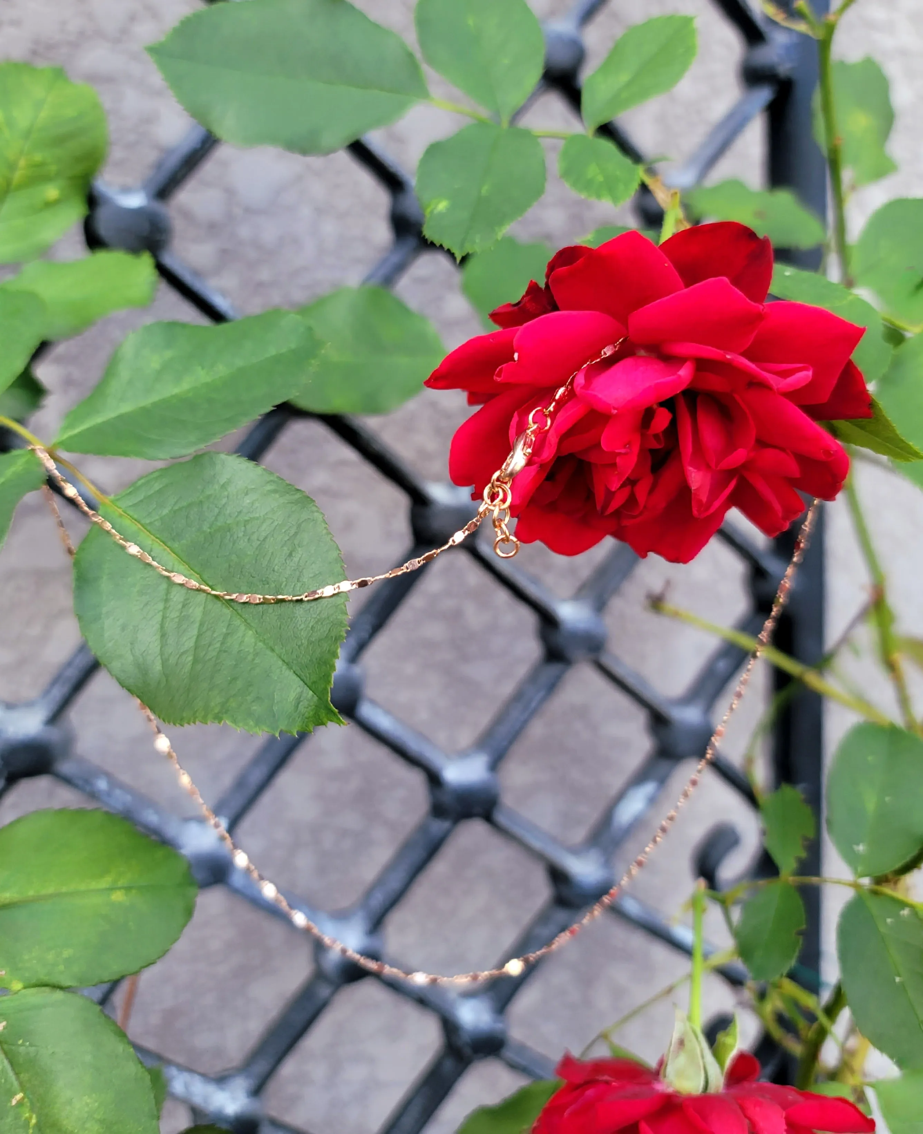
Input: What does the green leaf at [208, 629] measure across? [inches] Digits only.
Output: 1.9
